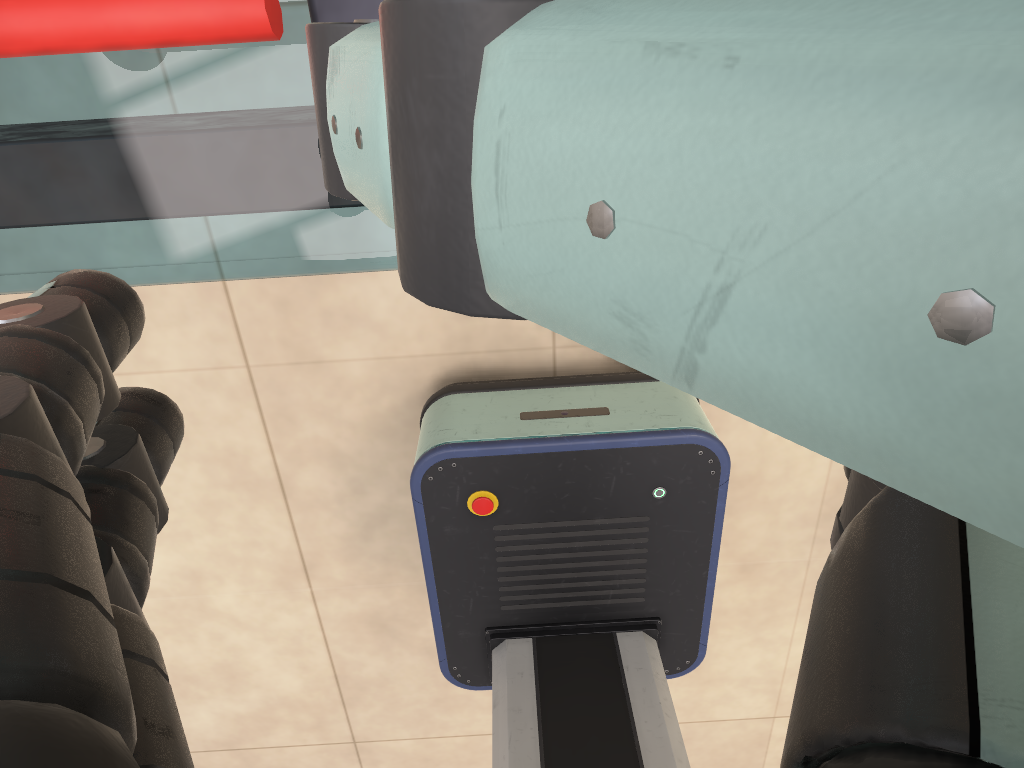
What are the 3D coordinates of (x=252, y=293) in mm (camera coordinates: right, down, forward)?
(-438, -153, 1073)

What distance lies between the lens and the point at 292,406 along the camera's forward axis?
1179 mm

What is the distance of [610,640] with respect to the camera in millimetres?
1072

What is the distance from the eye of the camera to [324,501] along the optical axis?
1285 millimetres

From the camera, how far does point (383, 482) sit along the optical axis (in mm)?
1267

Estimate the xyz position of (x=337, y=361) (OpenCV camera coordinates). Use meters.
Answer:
(-0.312, -0.040, 1.138)

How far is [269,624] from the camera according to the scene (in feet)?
4.747

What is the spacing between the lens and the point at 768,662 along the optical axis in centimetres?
155.4

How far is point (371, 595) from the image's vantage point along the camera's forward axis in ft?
4.634

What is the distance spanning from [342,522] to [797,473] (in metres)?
0.933

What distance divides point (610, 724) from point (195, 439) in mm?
888

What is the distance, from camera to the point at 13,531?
63 millimetres

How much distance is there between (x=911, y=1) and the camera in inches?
1.00

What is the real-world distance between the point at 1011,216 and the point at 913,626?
0.176 feet

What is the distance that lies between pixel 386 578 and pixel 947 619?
1.424 metres

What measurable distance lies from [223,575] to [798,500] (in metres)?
1.230

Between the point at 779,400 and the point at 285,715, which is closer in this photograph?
the point at 779,400

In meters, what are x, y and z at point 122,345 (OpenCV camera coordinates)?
(-0.082, -0.008, 0.135)

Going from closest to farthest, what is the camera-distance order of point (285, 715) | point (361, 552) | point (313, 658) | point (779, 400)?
1. point (779, 400)
2. point (361, 552)
3. point (313, 658)
4. point (285, 715)

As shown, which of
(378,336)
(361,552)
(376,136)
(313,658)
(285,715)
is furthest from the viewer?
(285,715)

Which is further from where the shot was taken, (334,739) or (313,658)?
(334,739)

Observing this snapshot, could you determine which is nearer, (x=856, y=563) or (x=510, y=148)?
(x=510, y=148)

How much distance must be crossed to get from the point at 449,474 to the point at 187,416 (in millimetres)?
570
